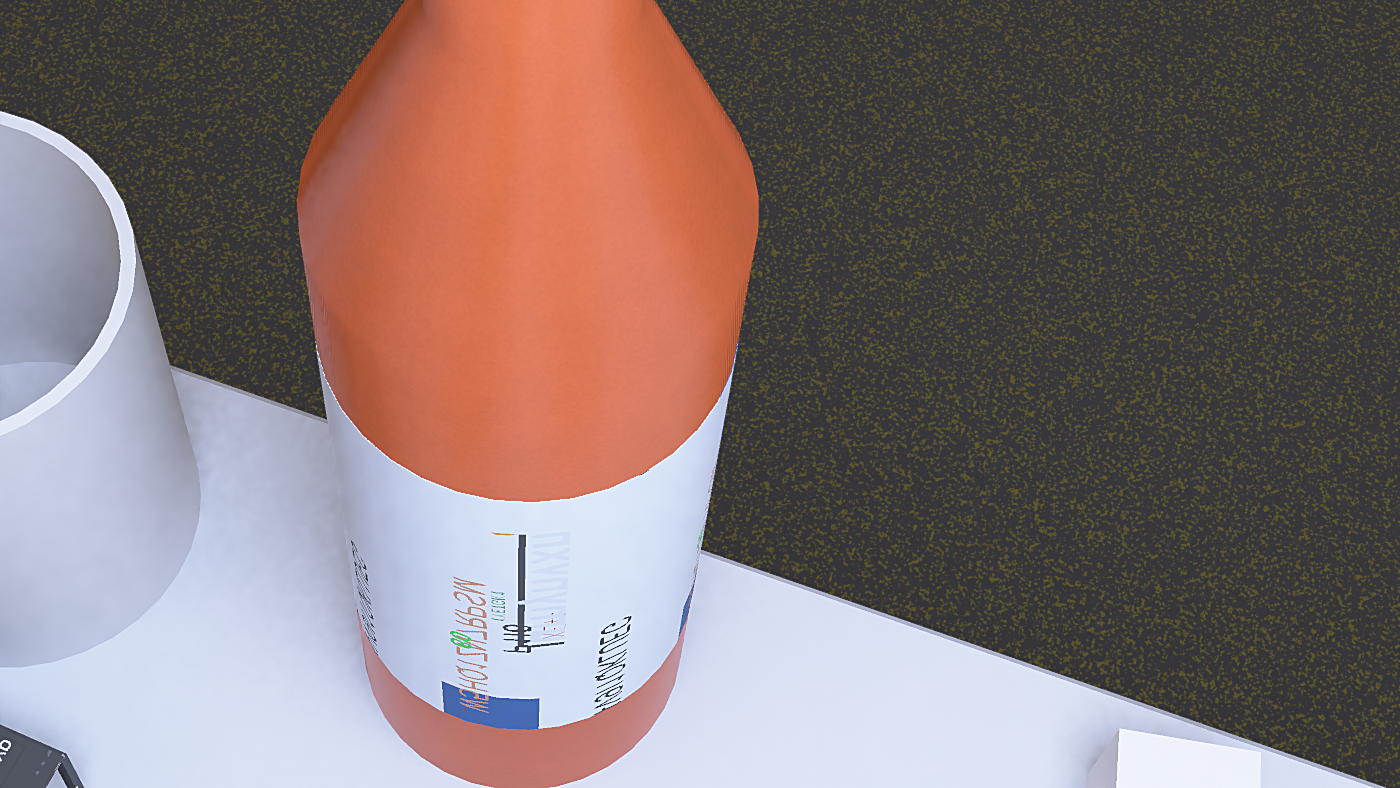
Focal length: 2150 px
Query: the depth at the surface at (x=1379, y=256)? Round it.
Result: 60 in
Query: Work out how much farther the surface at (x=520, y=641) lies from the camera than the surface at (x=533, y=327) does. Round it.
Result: 4 in
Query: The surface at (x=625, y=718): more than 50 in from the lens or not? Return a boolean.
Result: False
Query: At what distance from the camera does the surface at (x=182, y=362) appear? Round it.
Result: 56 in
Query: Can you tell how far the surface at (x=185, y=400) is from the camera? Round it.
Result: 21 in
